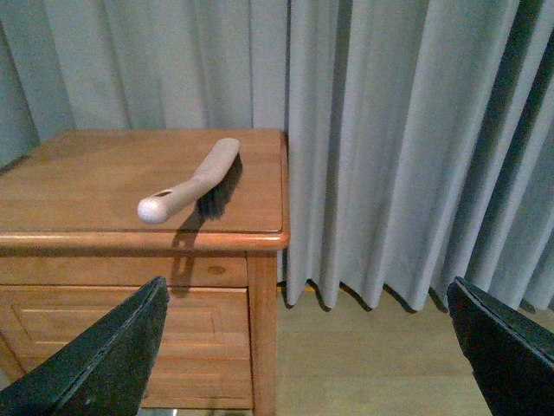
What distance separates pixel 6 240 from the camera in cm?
40.6

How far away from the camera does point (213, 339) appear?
52.0 cm

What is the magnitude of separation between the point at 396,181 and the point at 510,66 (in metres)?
0.299

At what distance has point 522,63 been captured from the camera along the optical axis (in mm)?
614

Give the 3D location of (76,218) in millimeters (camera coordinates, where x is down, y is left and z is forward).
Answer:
(9, 256, 437)

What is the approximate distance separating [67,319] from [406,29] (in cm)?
77.4

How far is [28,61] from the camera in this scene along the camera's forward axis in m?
0.671

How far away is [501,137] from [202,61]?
618 millimetres

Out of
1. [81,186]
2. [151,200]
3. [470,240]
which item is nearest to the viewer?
[151,200]

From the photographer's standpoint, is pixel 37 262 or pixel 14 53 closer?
pixel 37 262

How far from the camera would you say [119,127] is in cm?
74.0

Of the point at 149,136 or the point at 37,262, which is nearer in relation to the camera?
the point at 37,262

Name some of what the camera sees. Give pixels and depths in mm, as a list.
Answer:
- brush (196, 181): 386 mm

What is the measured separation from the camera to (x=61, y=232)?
1.347 ft

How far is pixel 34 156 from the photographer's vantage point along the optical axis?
2.013 ft

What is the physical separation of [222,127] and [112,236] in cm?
42.4

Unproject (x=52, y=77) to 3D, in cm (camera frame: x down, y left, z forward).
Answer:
(-27.2, 45.5, 69.1)

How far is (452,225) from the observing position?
849mm
